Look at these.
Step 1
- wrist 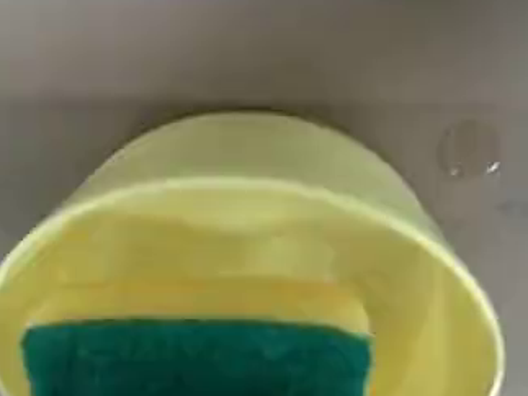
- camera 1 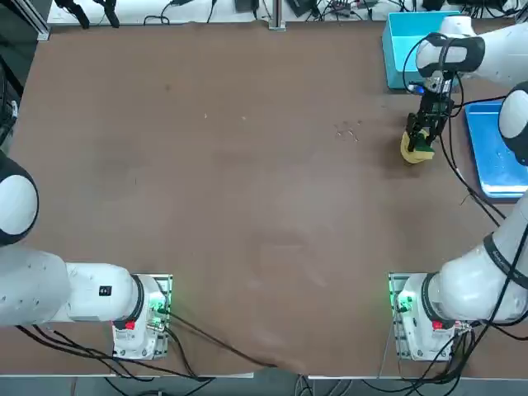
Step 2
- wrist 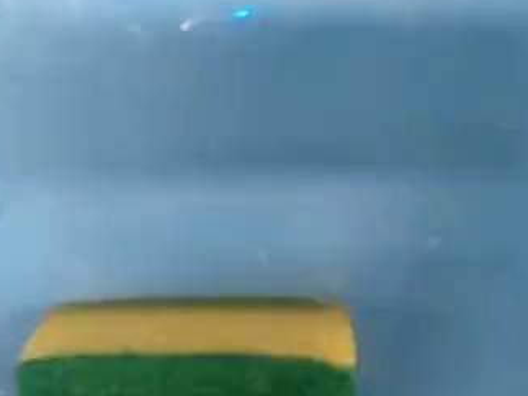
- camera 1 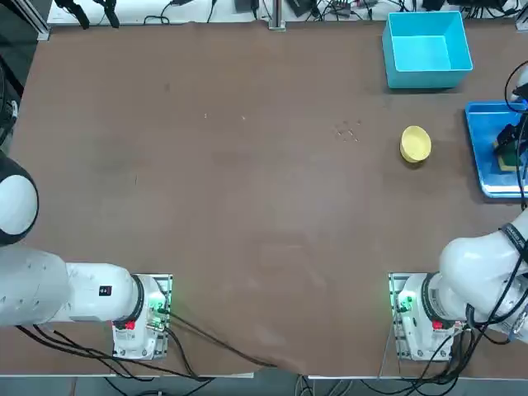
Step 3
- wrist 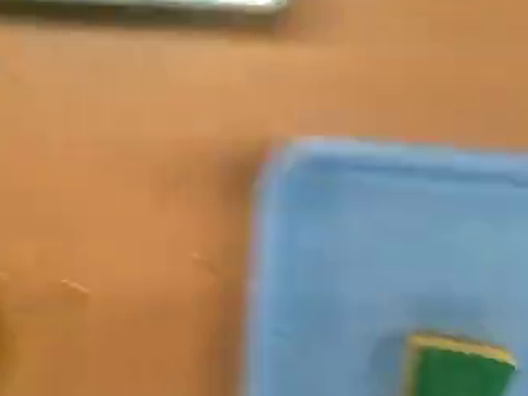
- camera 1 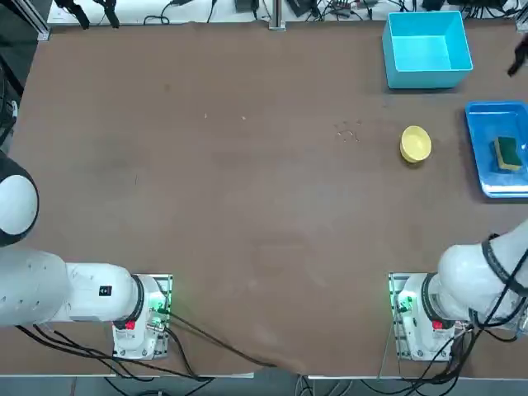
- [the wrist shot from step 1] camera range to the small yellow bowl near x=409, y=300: 6.5 inches
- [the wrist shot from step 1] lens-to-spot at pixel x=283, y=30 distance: 5.6 inches
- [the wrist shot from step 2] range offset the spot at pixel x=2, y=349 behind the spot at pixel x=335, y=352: 1.2 inches
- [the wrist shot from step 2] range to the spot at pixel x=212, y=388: 4.5 inches
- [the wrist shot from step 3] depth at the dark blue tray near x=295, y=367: 17.4 inches
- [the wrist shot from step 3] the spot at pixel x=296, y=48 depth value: 15.8 inches
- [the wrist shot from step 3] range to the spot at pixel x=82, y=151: 16.5 inches
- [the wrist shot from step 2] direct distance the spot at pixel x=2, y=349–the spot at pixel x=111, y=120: 2.5 inches
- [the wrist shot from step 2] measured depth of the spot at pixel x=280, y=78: 5.0 inches
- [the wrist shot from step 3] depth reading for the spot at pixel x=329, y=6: 15.6 inches
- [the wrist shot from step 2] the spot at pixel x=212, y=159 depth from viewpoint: 5.2 inches
